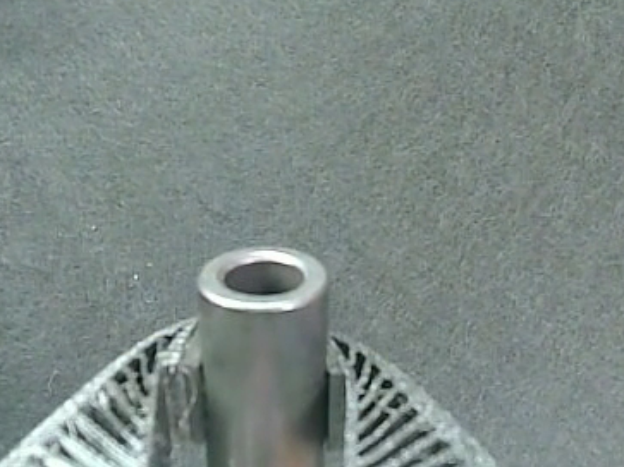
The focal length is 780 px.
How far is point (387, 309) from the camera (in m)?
0.231
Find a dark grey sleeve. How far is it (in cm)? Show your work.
Position in the image: (262, 378)
Edges: (201, 380), (329, 380)
Span in pixels = 329 − 201 = 128 px
Physical span ≈ 2.0 cm
Depth = focal length × physical span / span in pixels = 780 × 2.0 / 128 = 12.2 cm
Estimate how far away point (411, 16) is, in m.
0.262
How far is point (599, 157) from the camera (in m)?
0.247
